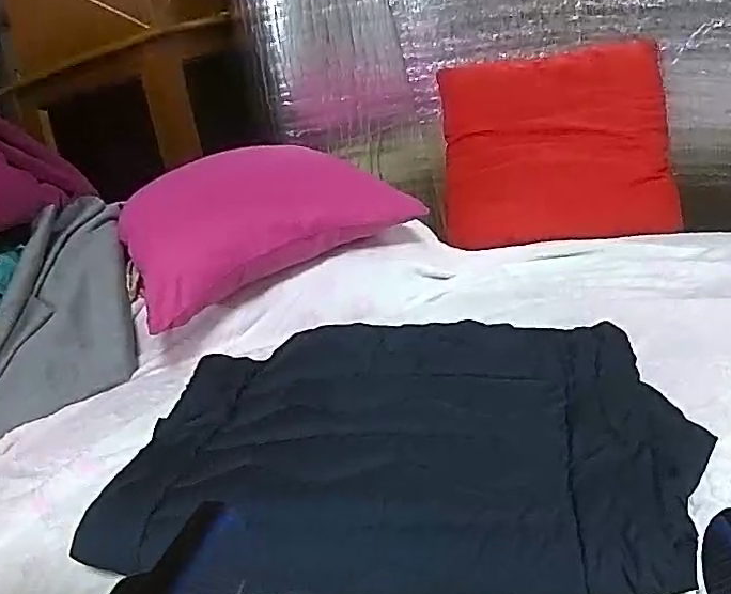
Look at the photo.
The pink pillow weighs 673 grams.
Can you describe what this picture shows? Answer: A dark garment is spread out on a pale-covered bed, with a pink pillow, a red cushion and some grey fabric around it, and a shiny silvery covering and wooden furniture behind.
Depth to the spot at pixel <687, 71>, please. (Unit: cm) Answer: 104.0 centimetres.
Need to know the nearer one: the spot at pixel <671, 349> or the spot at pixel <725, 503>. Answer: The spot at pixel <725, 503>.
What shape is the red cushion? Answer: Roughly square
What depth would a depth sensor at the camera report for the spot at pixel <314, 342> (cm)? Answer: 65.9 centimetres.
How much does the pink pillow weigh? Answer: 673 grams
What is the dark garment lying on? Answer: A pale bed covering
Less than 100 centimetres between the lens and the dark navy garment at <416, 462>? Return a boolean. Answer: True
